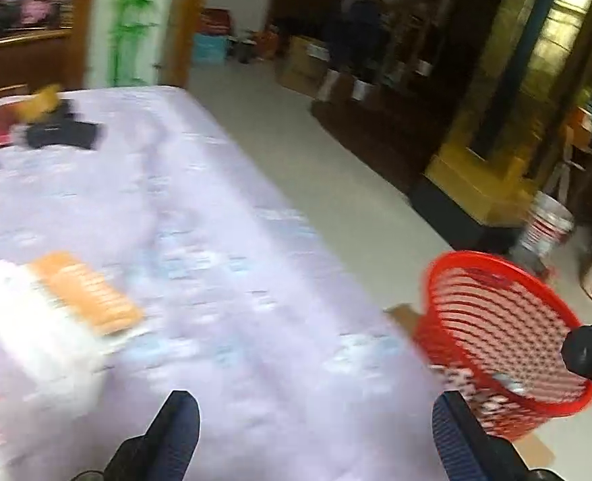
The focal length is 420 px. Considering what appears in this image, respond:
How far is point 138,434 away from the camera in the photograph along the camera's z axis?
21.8cm

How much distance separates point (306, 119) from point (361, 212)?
1.27 metres

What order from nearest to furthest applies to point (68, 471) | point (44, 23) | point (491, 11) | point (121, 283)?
point (68, 471) < point (121, 283) < point (44, 23) < point (491, 11)

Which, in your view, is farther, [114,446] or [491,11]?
[491,11]

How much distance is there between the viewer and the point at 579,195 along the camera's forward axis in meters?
2.15

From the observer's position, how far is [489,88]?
176.0 centimetres

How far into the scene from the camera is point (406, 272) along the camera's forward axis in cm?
178.3

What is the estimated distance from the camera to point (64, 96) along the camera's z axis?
2.027ft

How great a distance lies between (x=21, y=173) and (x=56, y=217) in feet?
0.39

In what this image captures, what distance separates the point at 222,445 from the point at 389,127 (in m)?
2.81

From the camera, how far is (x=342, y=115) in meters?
3.05

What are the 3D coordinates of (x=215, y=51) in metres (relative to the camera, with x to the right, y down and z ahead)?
(-0.831, -1.946, 3.892)

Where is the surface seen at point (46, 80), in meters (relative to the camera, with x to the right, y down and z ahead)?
(-0.556, -0.371, 0.756)

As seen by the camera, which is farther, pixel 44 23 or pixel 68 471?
pixel 44 23

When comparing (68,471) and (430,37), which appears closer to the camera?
(68,471)

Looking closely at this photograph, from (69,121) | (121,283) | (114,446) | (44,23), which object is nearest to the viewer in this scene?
(114,446)

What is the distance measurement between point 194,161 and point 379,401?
363 millimetres

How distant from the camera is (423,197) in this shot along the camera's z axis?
7.243 ft

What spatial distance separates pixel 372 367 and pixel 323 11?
5005mm

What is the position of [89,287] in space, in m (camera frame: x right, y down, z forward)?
(-0.149, 0.030, 0.272)

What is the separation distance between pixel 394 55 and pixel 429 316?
3.19 meters

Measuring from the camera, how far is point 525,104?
1622 mm

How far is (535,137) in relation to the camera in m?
1.69
